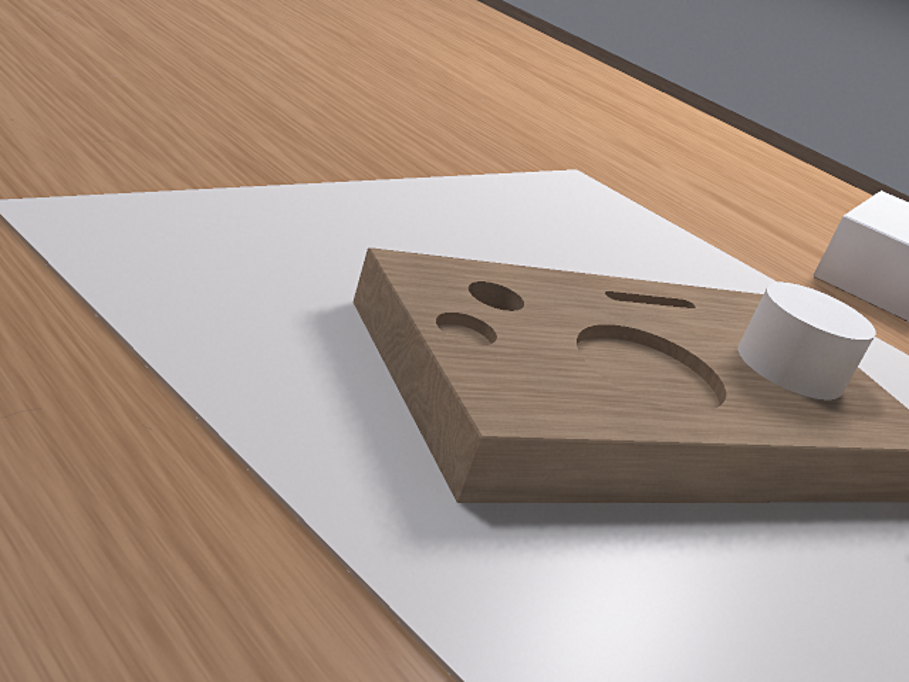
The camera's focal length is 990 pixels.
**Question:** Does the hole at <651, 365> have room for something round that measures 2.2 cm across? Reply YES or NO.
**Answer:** YES

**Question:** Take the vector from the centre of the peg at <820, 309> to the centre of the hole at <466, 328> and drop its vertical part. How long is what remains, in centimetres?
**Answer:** 11.3

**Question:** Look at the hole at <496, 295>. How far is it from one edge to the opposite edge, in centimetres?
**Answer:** 1.8

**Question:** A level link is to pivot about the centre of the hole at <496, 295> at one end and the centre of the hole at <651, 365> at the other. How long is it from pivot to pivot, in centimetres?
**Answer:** 5.0

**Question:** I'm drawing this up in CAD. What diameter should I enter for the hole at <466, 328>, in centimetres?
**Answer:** 1.8

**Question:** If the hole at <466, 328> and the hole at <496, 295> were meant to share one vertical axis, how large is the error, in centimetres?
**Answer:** 2.9

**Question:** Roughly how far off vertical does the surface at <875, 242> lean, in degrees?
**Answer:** 0

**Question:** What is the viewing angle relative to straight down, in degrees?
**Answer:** 63

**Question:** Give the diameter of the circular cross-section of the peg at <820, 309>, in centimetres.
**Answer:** 3.5

